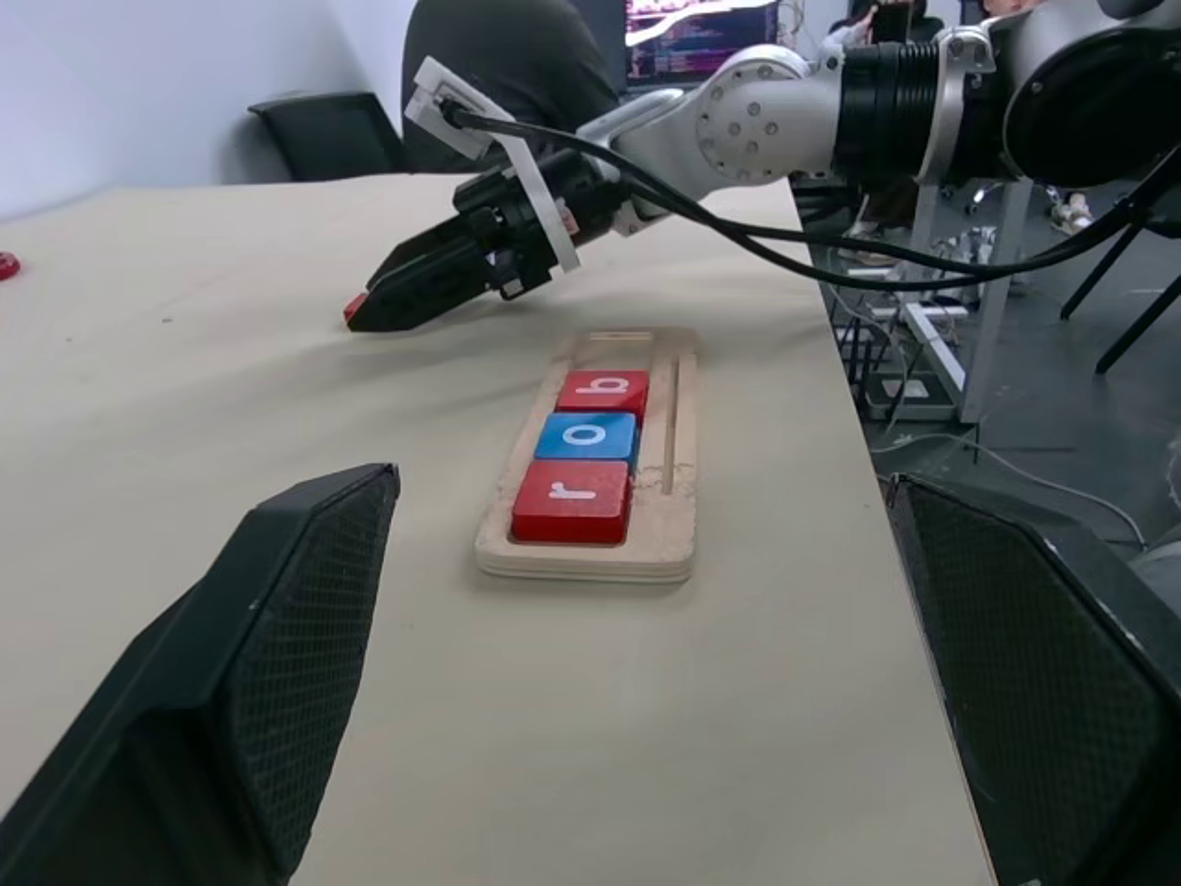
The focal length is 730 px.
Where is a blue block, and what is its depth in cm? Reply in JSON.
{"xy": [572, 434], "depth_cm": 24.1}
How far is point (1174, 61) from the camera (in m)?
0.238
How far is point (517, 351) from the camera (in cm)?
32.3
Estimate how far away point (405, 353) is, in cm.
33.3
